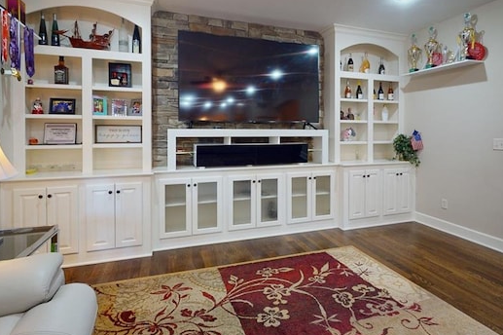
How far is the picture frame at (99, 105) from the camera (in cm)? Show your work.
Edge pixels: (99, 95), (99, 115)
True span ≈ 20.2 cm
Span in the image = 115 - 95 = 20 px
Focal length ≈ 260 px
Distance from the camera = focal length · true span / span in the image = 260 · 20.2 / 20 = 262.6 cm
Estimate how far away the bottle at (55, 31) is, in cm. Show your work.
Edge pixels: (54, 13), (55, 45)
True span ≈ 32.2 cm
Span in the image = √((55 - 54)² + (45 - 13)²) = 32 px
Distance from the camera = focal length · true span / span in the image = 260 · 32.2 / 32 = 261.6 cm
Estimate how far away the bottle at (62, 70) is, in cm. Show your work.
Edge pixels: (61, 56), (61, 84)
True span ≈ 28.2 cm
Span in the image = 84 - 56 = 28 px
Distance from the camera = focal length · true span / span in the image = 260 · 28.2 / 28 = 261.9 cm
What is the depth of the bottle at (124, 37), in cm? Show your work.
Edge pixels: (124, 18), (123, 52)
True span ≈ 35.9 cm
Span in the image = √((124 - 123)² + (52 - 18)²) = 34 px
Distance from the camera = focal length · true span / span in the image = 260 · 35.9 / 34 = 274.5 cm
